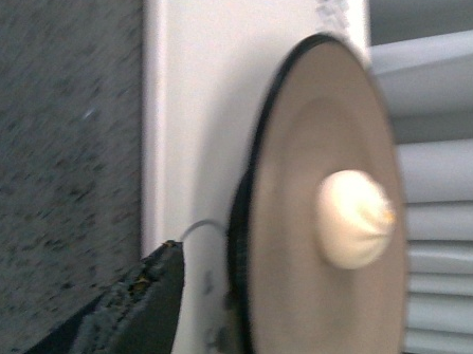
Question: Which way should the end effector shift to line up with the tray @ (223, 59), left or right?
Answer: Left.

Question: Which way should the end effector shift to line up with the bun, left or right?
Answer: Right.

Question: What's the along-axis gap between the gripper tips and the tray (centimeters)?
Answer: 14.2 centimetres along the approach axis.

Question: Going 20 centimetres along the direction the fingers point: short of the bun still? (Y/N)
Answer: N

